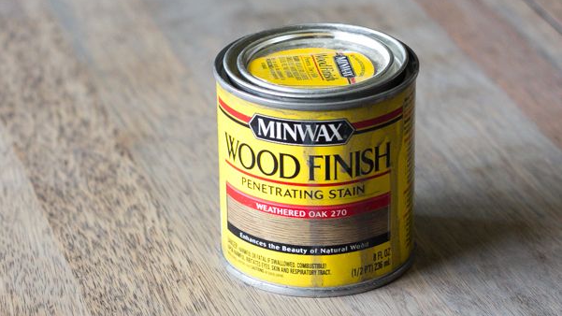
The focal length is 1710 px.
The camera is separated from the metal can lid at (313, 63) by 24.8 inches.
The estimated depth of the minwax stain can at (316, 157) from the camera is 24.1 inches.
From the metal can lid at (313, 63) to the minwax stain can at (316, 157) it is 1.6 inches.
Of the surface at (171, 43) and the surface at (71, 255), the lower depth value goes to the surface at (71, 255).
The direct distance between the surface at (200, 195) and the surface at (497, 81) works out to 6.5 inches.
